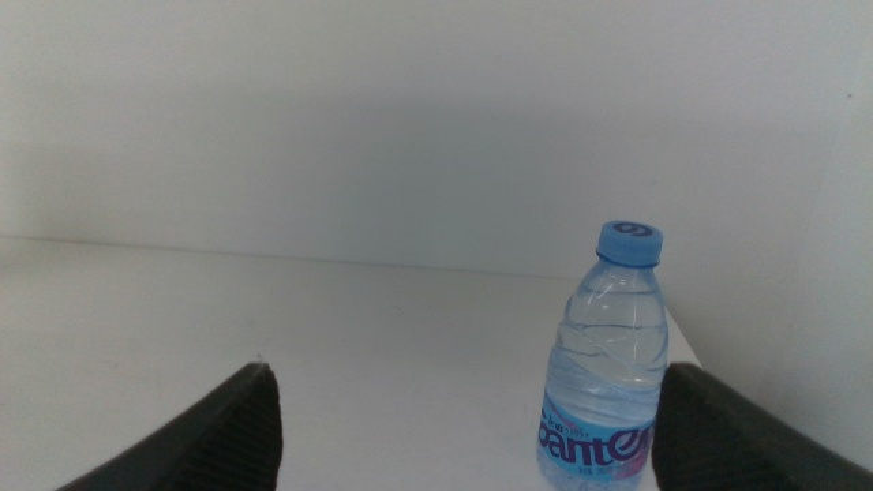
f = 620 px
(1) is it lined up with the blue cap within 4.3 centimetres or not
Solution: no
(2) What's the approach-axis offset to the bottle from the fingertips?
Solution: 19 centimetres
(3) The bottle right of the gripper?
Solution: yes
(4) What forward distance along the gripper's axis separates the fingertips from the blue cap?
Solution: 19 centimetres
